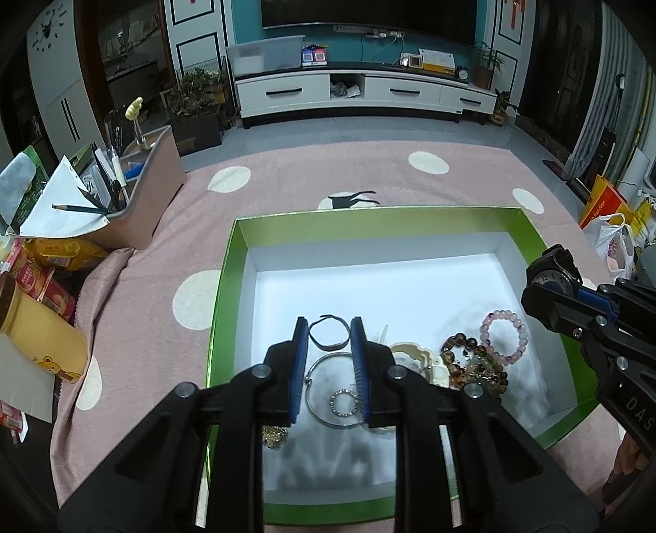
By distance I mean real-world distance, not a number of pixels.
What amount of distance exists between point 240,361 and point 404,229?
0.169 metres

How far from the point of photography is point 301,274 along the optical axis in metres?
0.239

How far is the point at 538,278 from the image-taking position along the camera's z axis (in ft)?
0.324

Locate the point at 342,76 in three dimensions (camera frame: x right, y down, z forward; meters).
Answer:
(0.099, -1.250, 1.382)

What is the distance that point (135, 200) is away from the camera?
0.239 meters

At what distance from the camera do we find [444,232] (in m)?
0.217

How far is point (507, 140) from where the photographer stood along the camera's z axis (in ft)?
5.182

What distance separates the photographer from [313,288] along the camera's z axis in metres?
0.230

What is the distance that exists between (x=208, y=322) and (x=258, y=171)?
0.242 meters

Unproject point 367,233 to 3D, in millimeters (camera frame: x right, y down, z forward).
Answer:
(33, -22, 210)

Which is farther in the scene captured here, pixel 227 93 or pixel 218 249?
pixel 227 93

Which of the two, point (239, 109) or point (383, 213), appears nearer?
point (383, 213)

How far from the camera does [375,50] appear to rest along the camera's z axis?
4.559ft

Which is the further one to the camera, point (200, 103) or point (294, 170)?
point (200, 103)

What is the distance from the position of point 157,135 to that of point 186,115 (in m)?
1.439

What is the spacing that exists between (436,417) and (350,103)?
1798mm

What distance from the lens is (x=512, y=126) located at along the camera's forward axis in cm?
187.6
